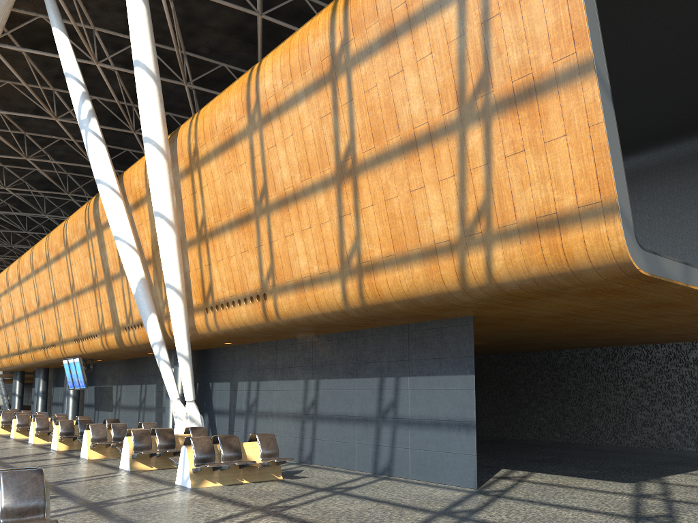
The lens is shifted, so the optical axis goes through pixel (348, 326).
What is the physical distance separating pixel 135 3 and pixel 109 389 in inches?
658

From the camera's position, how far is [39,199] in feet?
164

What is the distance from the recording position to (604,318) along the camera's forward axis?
36.2 ft

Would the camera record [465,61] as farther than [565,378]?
No

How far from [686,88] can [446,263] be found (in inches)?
364

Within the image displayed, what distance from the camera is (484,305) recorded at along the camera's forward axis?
950cm

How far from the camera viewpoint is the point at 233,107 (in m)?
12.3

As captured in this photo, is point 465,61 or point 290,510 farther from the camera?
point 290,510

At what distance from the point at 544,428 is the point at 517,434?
1145 millimetres

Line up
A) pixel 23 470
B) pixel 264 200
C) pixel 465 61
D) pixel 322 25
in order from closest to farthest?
pixel 23 470, pixel 465 61, pixel 322 25, pixel 264 200

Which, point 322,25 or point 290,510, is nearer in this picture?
point 290,510

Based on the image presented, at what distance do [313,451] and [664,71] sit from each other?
11422 mm

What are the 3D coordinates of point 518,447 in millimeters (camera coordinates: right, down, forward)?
(5210, 3727, 18483)

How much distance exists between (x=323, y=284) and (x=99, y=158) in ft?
30.9

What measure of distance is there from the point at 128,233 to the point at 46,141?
2664cm

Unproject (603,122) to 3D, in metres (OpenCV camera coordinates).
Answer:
(2.86, -2.30, 6.74)

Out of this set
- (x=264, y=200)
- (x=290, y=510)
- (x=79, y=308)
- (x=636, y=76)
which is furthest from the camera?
(x=79, y=308)

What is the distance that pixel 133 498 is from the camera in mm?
9519

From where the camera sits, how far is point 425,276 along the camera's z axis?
914cm

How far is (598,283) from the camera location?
7.63m

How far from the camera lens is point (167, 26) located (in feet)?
86.0

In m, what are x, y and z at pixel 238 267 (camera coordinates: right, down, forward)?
(-2.42, -1.31, 13.21)

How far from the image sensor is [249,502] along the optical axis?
9.17 m
